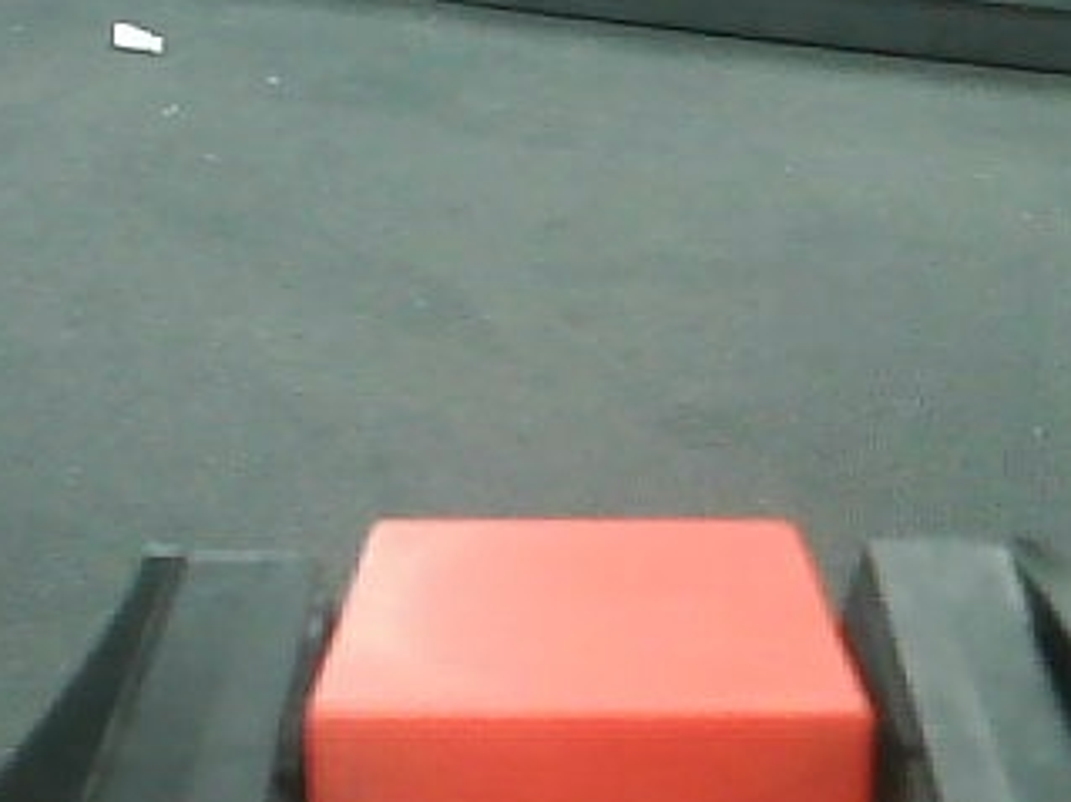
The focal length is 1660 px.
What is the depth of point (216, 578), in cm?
10.8
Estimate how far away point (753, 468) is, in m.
0.633
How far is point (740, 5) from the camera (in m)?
1.074
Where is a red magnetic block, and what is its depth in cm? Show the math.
Position in the image: (589, 729)
Edges: (310, 793), (867, 793)
Span in the image = 867 - 310 = 557 px
Physical span ~ 3.2 cm
Distance from the camera = focal length * physical span / span in the image = 1660 * 3.2 / 557 = 9.5 cm
